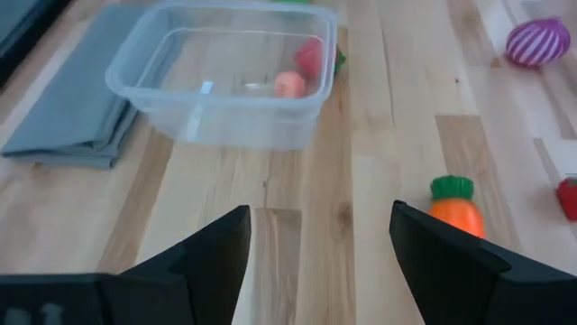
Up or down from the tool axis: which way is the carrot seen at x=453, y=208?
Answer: Go down.
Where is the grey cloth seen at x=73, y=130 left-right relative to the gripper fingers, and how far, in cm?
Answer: About 21.8 centimeters left, I think.
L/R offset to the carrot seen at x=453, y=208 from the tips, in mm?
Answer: Just about 110 millimeters right.
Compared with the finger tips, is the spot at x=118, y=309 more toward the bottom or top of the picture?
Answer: The spot at x=118, y=309 is nearer the bottom of the picture than the finger tips.
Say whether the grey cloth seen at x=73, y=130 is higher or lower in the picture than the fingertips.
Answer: In the picture, the grey cloth seen at x=73, y=130 appears higher than the fingertips.
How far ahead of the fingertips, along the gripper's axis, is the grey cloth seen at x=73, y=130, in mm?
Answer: Roughly 173 millimeters.
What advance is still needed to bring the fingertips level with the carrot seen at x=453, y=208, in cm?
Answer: 9.5 centimeters more.
